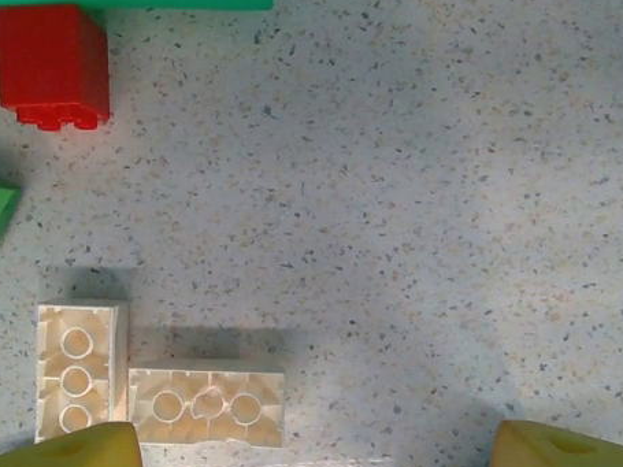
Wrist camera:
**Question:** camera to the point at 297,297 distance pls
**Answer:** 23.8 cm

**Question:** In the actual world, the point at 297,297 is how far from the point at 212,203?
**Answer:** 5.6 cm

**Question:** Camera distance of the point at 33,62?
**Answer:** 20.5 cm

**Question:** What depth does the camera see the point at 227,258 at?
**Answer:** 23.7 cm

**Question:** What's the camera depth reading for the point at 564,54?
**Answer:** 23.6 cm

